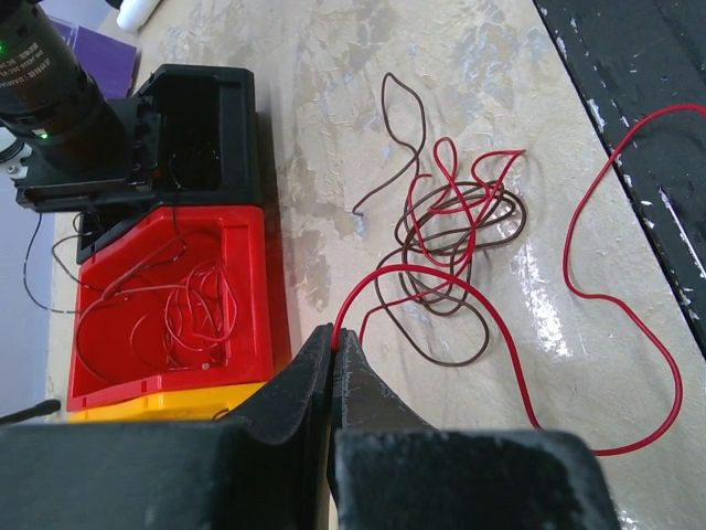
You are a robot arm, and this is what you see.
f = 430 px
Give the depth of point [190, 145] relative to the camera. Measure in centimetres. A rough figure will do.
39

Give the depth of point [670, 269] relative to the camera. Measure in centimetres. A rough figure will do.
17

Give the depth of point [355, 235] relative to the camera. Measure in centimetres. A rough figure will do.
28

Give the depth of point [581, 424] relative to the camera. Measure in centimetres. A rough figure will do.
18

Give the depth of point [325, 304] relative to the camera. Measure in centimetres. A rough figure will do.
29

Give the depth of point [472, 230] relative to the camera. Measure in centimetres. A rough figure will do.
21

